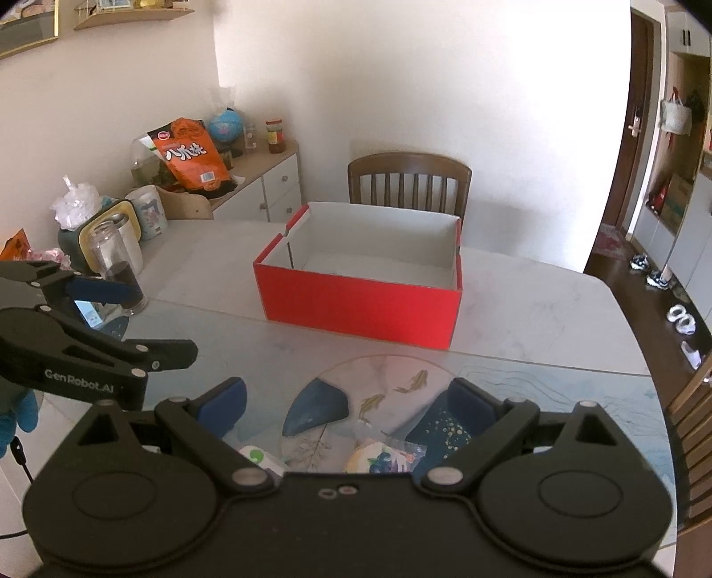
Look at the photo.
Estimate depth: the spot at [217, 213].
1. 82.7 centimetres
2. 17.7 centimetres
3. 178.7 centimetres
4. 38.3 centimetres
1. 82.7 centimetres
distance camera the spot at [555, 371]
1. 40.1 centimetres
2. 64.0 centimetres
1. 40.1 centimetres
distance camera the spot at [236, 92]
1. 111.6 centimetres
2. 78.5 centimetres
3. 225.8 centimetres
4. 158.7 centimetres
1. 111.6 centimetres
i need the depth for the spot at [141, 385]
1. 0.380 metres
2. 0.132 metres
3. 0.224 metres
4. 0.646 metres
2. 0.132 metres
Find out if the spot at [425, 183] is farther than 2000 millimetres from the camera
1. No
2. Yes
1. No
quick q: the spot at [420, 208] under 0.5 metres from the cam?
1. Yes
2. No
2. No
